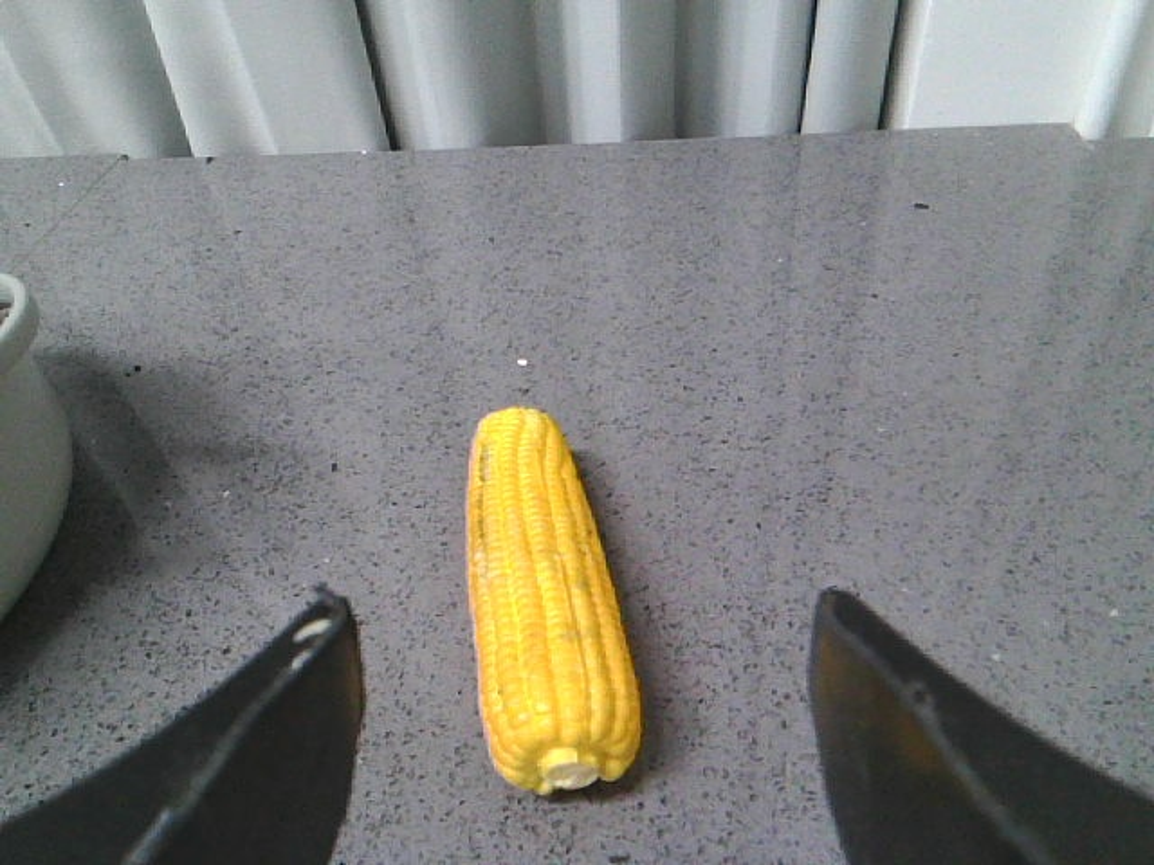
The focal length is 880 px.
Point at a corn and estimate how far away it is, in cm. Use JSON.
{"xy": [554, 665], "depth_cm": 26.8}
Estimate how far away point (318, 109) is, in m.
0.64
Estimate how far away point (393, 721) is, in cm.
31.0
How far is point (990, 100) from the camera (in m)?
0.61
